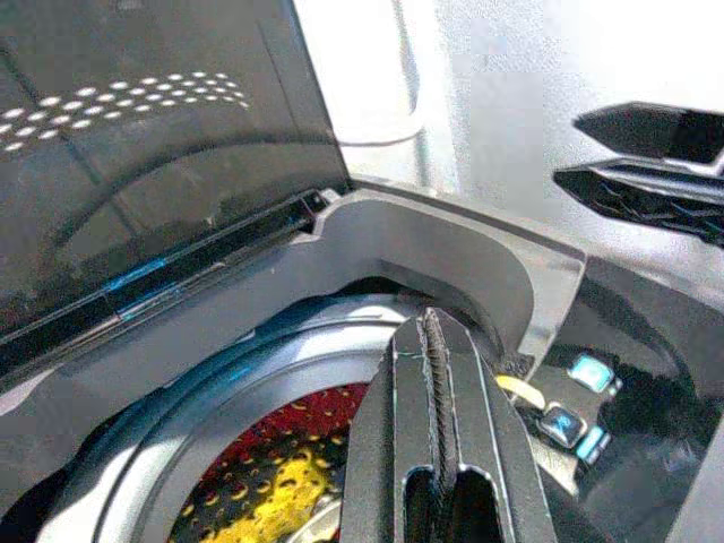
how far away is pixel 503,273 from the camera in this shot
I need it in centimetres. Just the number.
34.3
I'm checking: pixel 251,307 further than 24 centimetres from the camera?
Yes
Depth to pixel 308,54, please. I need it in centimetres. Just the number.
43.1
